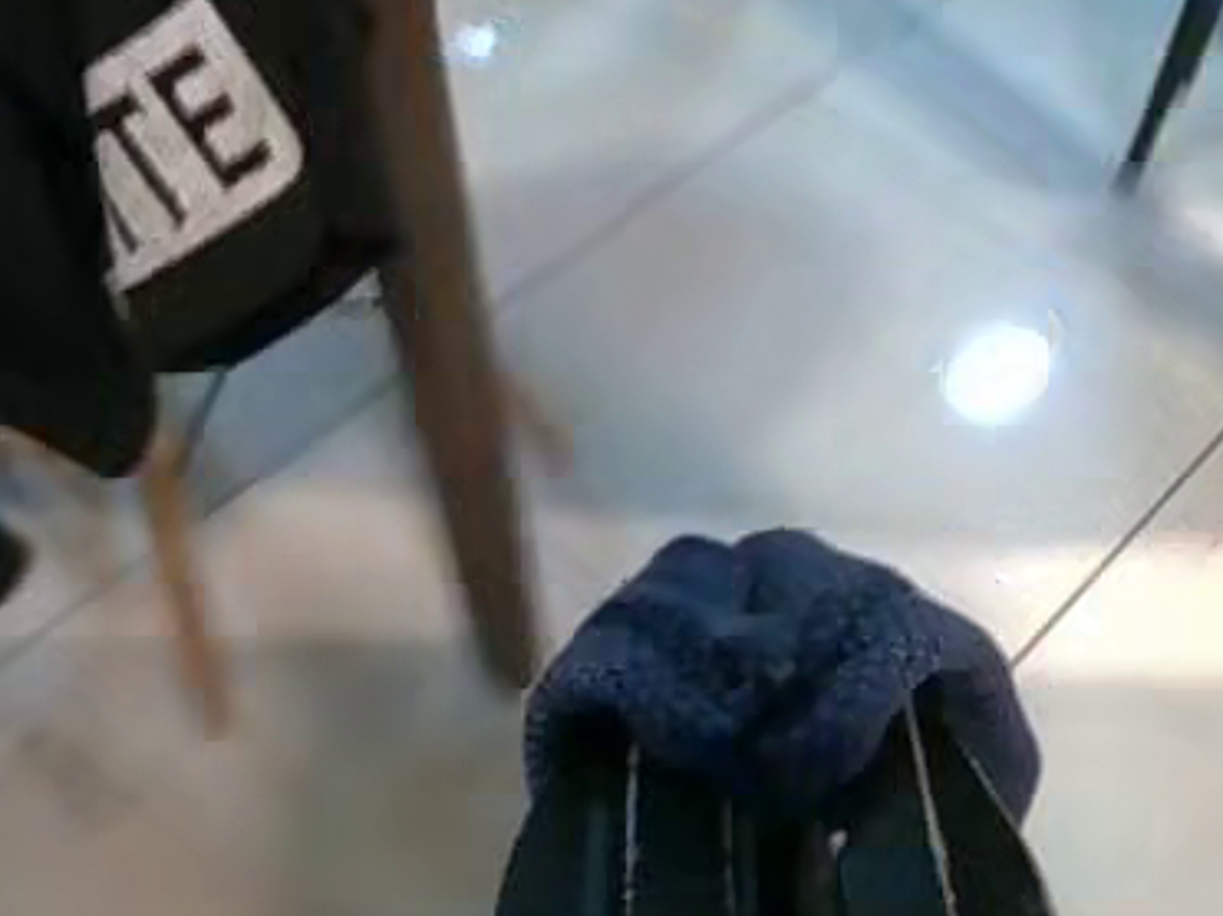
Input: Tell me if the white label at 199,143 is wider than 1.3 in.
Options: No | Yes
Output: Yes
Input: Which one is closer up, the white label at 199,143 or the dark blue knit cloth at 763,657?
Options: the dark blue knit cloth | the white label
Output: the dark blue knit cloth
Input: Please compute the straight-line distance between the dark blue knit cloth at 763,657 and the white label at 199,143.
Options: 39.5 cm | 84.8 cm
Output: 39.5 cm
